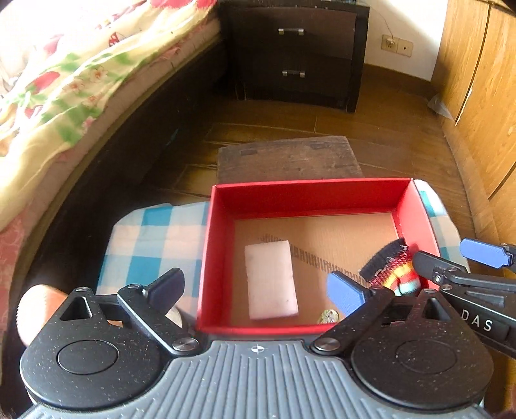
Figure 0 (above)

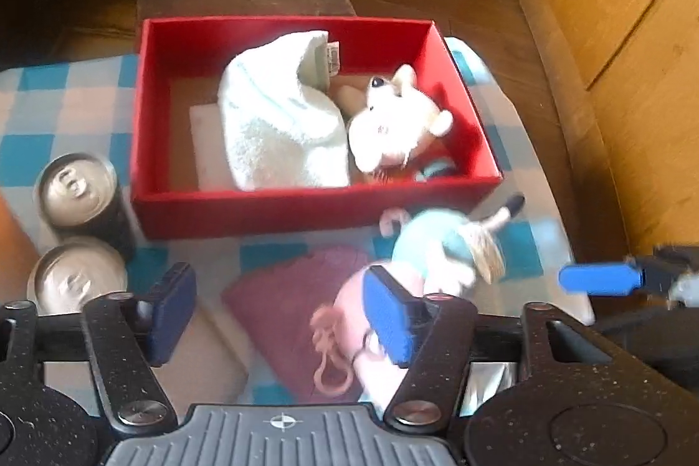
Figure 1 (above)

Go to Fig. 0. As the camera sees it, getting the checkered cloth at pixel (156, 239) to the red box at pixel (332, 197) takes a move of 0.261m to the right, 0.062m up and 0.033m back.
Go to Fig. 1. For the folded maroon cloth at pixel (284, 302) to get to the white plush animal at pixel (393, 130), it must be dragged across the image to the right.
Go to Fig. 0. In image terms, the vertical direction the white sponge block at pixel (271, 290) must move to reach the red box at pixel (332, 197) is up.
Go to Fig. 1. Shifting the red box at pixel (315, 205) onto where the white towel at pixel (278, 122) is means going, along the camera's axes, 0.027m to the left, 0.067m up and 0.068m forward.
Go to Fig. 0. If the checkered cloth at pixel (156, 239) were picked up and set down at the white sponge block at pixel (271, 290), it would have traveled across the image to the right.
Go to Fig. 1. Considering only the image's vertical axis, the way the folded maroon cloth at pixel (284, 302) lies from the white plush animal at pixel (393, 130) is down.
